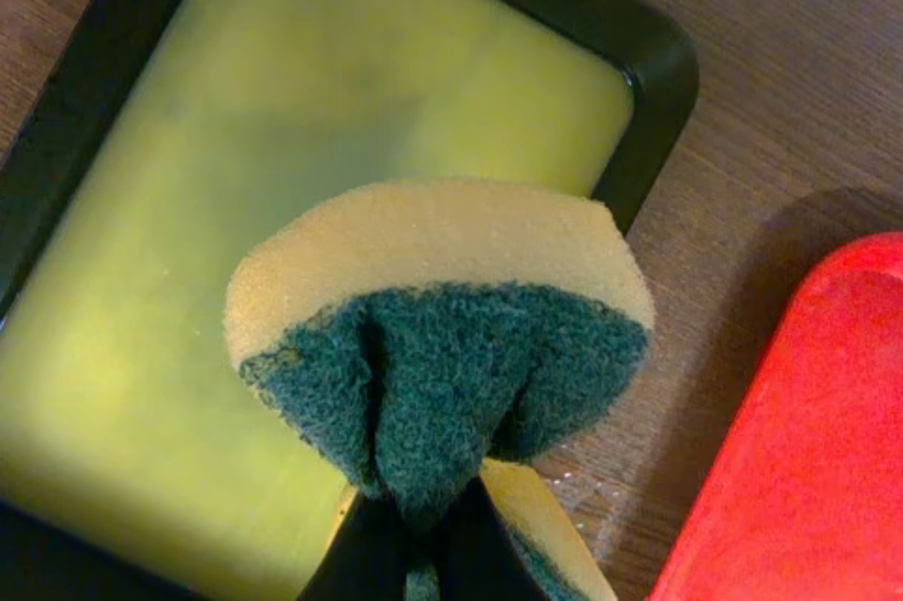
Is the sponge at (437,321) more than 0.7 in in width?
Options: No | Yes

Yes

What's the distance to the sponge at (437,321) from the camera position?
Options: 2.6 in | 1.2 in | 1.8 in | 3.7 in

2.6 in

